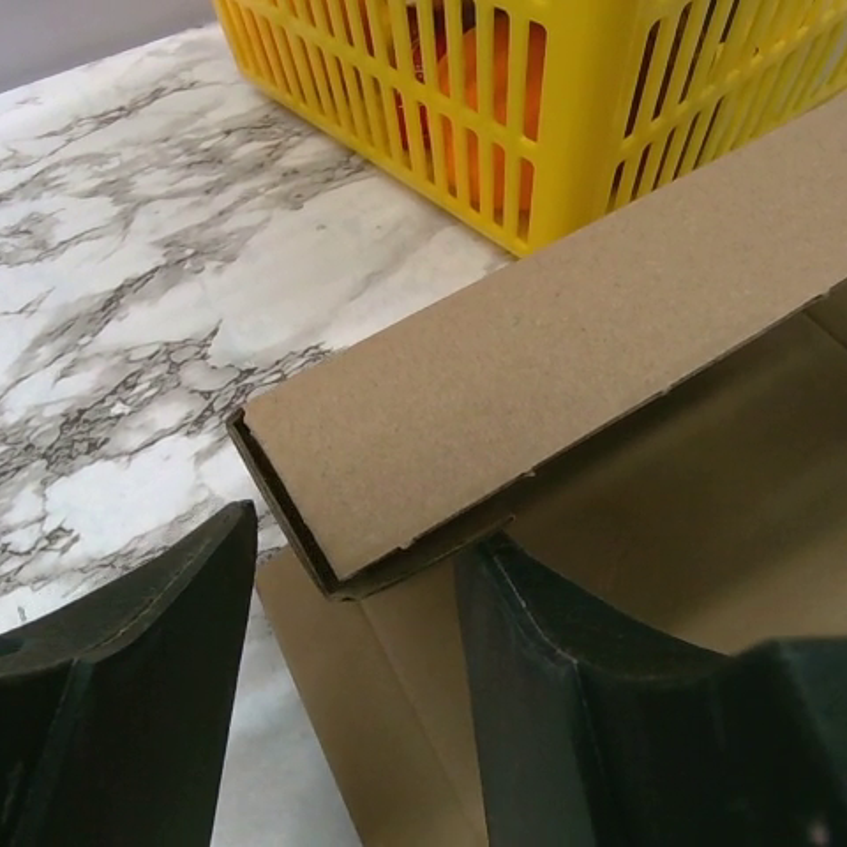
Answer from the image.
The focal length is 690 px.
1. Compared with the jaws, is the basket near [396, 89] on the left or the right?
right
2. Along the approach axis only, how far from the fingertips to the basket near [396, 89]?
21.2cm
